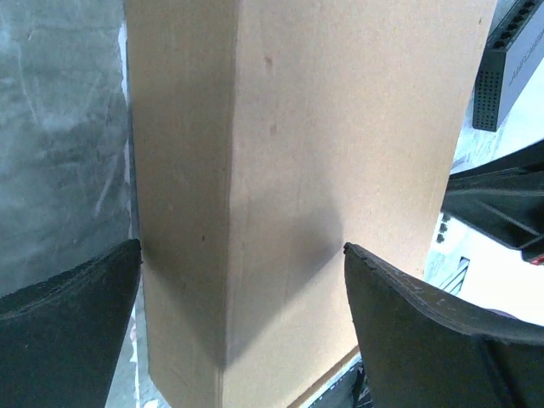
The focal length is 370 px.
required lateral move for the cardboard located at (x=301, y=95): right
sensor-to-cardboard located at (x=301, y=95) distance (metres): 0.11
